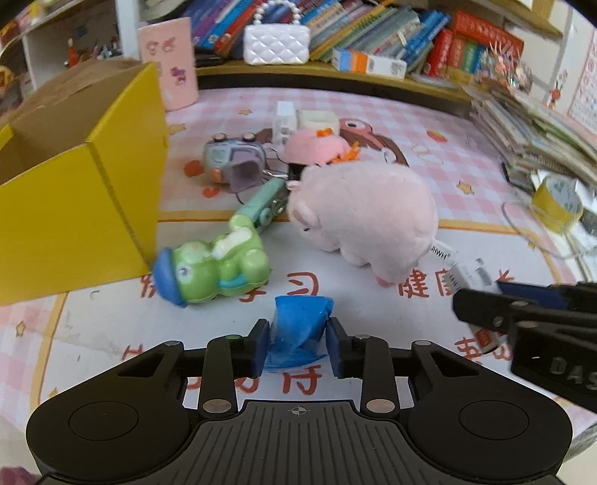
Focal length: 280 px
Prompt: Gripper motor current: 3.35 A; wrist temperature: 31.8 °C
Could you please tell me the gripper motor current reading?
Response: The gripper motor current is 3.35 A.

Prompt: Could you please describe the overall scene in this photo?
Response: A black gripper is reaching over a table covered with a patterned sheet that has pink checks and red characters on it. Several toys lie on the table, with a yellow box to the left and a stack of papers to the right. A shelf filled with books runs along the back.

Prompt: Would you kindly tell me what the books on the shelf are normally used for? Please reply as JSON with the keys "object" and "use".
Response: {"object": "books", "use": "reading"}

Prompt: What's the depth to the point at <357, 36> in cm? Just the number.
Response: 43.4

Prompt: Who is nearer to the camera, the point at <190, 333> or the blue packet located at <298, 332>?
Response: blue packet located at <298, 332>

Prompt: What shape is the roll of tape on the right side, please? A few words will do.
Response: Round, like a ring

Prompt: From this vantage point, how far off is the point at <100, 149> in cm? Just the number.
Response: 11.5

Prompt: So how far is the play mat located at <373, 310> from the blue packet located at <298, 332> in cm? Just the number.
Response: 7.5

